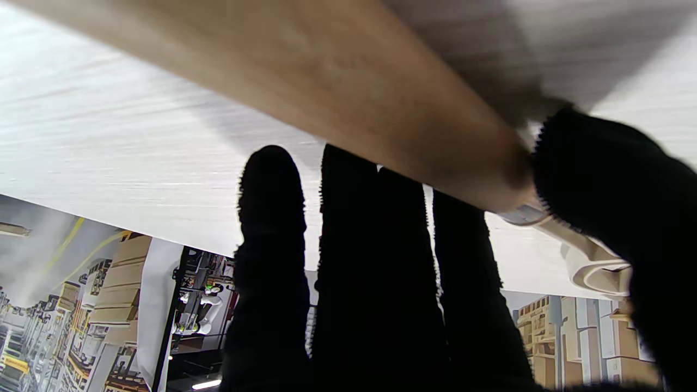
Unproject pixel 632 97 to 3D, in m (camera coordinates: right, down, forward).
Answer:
(0.073, -0.025, 0.077)

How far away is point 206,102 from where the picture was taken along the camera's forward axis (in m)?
0.097

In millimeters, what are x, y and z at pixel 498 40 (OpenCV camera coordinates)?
(32, -34, 65)

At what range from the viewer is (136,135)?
121mm

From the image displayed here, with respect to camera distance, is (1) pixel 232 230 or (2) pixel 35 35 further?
(1) pixel 232 230

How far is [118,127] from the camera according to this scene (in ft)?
0.380

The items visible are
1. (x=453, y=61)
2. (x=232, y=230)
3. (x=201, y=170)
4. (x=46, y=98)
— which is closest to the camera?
(x=453, y=61)

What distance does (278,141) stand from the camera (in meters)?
0.115

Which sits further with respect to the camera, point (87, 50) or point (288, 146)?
point (288, 146)

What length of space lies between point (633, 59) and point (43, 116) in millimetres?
191

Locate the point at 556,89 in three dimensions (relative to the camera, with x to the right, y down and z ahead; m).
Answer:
(0.053, -0.027, 0.077)

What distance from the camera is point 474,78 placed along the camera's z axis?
76 millimetres

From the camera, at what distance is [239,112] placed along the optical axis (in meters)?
0.100

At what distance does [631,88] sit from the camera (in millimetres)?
74

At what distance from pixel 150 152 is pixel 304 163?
72 millimetres

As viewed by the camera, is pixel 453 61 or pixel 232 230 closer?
pixel 453 61

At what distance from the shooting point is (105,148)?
135mm

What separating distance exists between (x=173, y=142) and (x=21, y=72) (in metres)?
0.047

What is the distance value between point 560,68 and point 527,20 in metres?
0.018

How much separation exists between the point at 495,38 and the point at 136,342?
3.537 feet

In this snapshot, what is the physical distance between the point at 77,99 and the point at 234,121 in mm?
54

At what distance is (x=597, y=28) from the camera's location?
61 mm

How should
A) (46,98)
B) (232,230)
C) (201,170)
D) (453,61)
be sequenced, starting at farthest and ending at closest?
(232,230)
(201,170)
(46,98)
(453,61)
